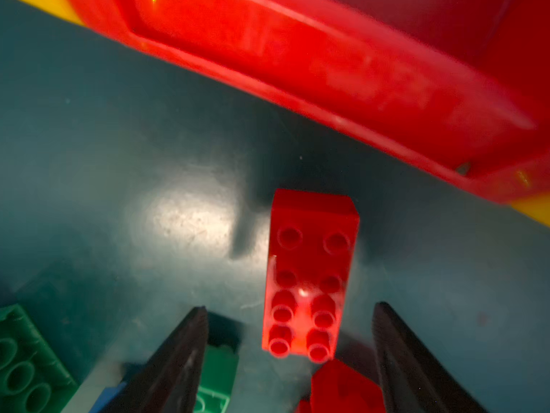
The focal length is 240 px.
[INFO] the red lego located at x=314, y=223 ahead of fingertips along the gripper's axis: 10 millimeters
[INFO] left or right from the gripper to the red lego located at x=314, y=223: Right
